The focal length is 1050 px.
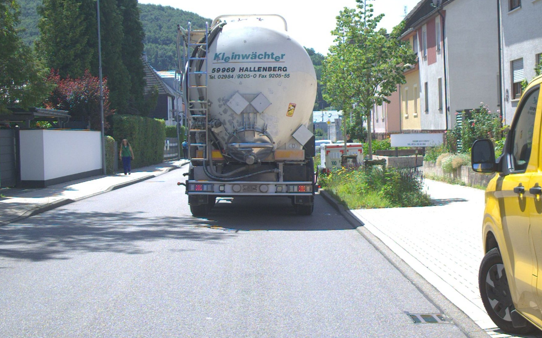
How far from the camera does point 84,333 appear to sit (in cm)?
840

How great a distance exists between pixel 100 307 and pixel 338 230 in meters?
8.64

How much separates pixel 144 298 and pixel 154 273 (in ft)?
6.28

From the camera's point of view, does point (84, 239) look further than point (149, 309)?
Yes

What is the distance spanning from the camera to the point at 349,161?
107 ft

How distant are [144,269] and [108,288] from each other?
5.49 ft

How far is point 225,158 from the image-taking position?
19174mm

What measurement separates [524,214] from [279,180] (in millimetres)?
12215

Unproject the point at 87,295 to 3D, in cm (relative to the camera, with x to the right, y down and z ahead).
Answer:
(-183, 125, 1048)

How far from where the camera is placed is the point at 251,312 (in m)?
9.46

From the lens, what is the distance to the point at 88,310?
9495 mm

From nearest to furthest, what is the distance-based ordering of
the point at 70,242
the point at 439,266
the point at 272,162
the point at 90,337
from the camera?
the point at 90,337 < the point at 439,266 < the point at 70,242 < the point at 272,162

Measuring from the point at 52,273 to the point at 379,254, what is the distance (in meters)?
4.41

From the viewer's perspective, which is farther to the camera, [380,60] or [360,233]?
[380,60]

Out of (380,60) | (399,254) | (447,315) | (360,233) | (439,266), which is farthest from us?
(380,60)

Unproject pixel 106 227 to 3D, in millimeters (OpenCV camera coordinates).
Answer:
(-2895, 1033, 18518)

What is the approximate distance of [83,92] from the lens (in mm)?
44753

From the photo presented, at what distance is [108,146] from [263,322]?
35824 mm

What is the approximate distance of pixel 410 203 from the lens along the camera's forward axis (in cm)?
2250

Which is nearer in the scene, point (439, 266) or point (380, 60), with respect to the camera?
point (439, 266)

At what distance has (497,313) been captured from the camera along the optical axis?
8046mm

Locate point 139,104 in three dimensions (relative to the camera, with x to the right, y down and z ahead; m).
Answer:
(-7.53, -3.65, 60.24)

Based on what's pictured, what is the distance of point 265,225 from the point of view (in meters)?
18.9
